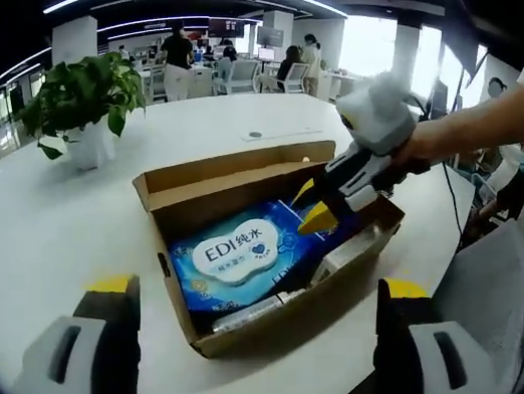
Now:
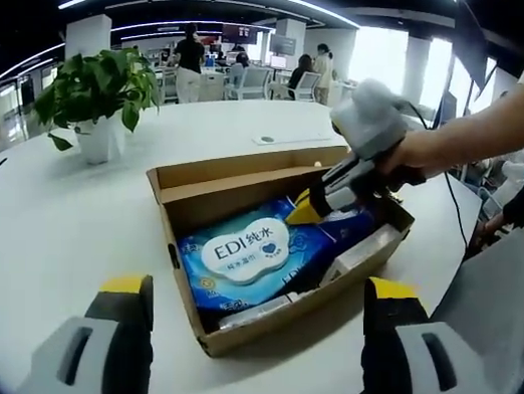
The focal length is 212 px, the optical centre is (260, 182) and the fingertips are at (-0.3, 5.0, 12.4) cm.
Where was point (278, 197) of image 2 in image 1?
[267, 197]
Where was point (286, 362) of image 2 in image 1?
[278, 361]
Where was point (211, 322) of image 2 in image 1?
[204, 324]
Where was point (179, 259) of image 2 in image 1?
[169, 266]
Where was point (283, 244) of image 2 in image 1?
[272, 244]
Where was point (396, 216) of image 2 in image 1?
[385, 211]
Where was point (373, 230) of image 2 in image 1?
[363, 227]
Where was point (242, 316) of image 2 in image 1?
[234, 317]
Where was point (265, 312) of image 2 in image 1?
[256, 313]
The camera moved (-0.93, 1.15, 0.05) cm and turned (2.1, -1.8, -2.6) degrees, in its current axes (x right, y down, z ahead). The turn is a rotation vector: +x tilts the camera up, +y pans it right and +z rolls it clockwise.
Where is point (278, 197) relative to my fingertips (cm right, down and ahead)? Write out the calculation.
In image 1: (267, 197)
Lens distortion: small
Without the rotation = (267, 197) rotated by (-2.1, 1.8, 2.6) degrees = (273, 205)
Shift in y = 205 - 197 = 8 px, too small to triangulate
Depth ~ 29.9 cm
Right of the camera = (x - centre x) * depth / focal length = (278 - 260) * 29.9 / 212 = 2.5 cm
Down from the camera = (y - centre y) * depth / focal length = (197 - 182) * 29.9 / 212 = 2.1 cm
Offset = (right, down, depth) - fingertips = (2.5, 2.1, 29.9) - (-0.3, 5.0, 12.4) = (2.8, -2.9, 17.5) cm
Would closing now pinch that exact spot? no
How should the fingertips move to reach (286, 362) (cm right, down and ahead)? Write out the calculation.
In image 1: (278, 361)
Lens distortion: too large to triangulate
Depth ~ 15.9 cm
Right of the camera ~ 2.7 cm
Down from the camera ~ 18.5 cm
Offset = (right, down, depth) - fingertips = (2.7, 18.5, 15.9) - (-0.3, 5.0, 12.4) = (3.0, 13.5, 3.5) cm
Would closing now pinch that exact spot? no
